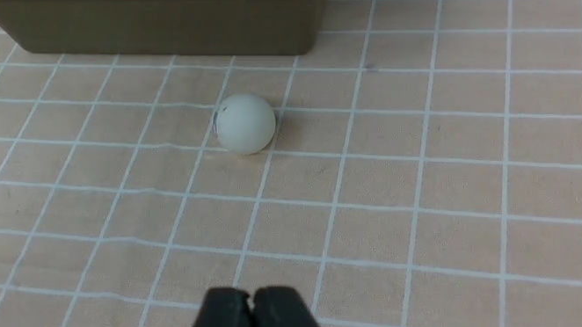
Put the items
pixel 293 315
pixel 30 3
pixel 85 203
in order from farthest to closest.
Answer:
pixel 30 3
pixel 85 203
pixel 293 315

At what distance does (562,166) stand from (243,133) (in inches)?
7.38

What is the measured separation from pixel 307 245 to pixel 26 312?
0.172 meters

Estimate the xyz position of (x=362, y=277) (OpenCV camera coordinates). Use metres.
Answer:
(0.039, 0.063, 0.448)

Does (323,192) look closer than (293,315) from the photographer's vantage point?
No

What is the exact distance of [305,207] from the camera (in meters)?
0.487

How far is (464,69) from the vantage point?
0.541m

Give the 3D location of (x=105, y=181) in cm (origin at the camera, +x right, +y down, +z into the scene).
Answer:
(-12.5, 1.2, 52.9)

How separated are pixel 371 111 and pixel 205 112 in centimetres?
11.6

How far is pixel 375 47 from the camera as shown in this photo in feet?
1.874

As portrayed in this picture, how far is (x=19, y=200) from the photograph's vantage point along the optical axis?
530mm

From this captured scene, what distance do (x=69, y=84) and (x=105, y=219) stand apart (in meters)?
0.144

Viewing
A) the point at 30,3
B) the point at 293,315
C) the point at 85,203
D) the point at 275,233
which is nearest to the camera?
the point at 293,315

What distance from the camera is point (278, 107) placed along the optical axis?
1.795 ft

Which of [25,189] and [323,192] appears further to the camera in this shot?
[25,189]

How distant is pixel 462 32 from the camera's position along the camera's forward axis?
566 mm

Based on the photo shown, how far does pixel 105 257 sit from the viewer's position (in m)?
0.486

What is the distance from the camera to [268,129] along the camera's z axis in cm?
50.6

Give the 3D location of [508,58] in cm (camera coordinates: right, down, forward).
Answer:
(14.3, -7.0, 54.1)

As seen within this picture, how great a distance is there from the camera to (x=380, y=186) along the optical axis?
1.601ft

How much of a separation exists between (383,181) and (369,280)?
71mm

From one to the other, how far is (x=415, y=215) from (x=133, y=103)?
0.746ft

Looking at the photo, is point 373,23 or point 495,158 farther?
point 373,23
